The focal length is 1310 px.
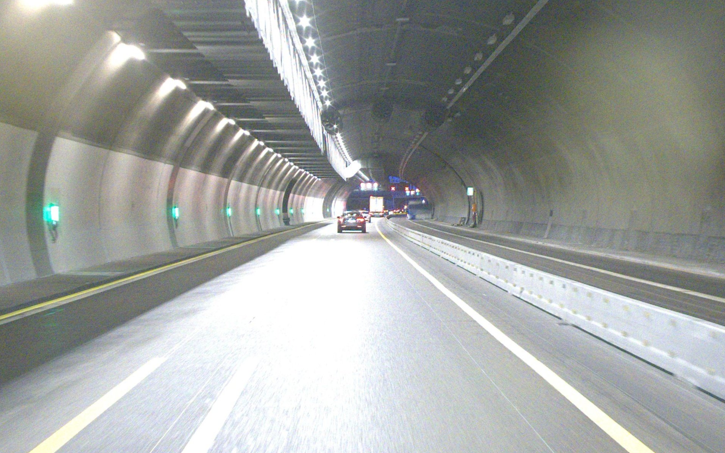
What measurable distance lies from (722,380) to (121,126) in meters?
24.4

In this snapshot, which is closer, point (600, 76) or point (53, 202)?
point (53, 202)

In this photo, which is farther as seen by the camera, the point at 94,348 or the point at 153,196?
the point at 153,196

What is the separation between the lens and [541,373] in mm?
12100

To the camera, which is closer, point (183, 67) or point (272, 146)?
point (183, 67)

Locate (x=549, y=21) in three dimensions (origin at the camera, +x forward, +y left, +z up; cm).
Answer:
(4000, -573, 626)

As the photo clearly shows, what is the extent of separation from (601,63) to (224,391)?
32.3m

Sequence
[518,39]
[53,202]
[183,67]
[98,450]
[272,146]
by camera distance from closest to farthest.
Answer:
[98,450] < [53,202] < [183,67] < [518,39] < [272,146]

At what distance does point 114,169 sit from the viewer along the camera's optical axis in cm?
3426

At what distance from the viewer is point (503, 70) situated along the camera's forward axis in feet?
178

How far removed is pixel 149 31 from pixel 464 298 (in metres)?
8.94

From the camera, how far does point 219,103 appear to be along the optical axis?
4351 centimetres

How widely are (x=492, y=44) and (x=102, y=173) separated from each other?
2034 centimetres

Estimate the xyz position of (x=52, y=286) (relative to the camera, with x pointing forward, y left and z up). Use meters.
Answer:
(24.15, 5.74, -1.10)

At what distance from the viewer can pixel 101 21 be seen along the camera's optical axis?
2480 centimetres

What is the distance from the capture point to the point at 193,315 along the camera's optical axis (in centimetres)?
1897

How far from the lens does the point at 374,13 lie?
142 ft

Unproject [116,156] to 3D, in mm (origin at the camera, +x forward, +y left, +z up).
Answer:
(33898, 6394, 1813)

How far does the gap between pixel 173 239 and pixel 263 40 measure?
1781 centimetres

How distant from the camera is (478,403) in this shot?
10.6 meters

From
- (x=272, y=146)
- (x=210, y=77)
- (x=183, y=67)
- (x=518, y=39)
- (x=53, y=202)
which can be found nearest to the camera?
(x=53, y=202)

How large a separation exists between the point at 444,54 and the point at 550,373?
4338 centimetres

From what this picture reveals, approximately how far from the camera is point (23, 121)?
79.5ft
